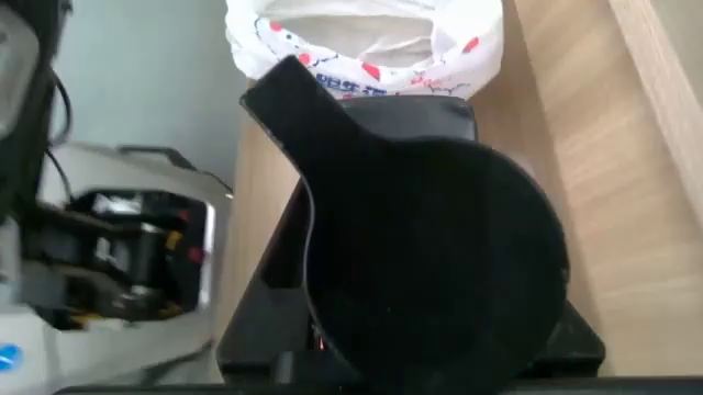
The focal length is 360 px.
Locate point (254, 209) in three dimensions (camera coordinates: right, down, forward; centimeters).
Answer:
(-10.2, 1.4, 38.4)

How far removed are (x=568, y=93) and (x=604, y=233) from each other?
0.193 meters

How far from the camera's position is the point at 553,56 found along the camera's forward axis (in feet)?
1.724

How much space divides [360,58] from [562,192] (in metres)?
0.330

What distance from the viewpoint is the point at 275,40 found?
412 millimetres

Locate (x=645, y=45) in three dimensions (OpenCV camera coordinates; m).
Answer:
(0.224, -0.114, 0.270)

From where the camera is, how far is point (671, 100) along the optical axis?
0.249 m

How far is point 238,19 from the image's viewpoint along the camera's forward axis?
1.382 ft

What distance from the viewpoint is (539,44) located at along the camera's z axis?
56.0 centimetres

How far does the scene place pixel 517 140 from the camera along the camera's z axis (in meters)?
0.557

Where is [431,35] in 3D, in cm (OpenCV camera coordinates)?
(12.2, -24.2, 53.8)

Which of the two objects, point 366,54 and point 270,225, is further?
point 366,54

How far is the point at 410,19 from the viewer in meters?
0.545

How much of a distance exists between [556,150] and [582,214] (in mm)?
99

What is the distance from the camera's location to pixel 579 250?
43.8 centimetres

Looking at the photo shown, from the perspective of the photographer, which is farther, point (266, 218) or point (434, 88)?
point (434, 88)

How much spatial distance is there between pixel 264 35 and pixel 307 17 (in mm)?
137

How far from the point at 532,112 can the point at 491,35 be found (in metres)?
0.173

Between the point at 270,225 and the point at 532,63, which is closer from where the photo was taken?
the point at 270,225

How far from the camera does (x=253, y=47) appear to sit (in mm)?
427

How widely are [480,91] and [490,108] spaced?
0.034 metres
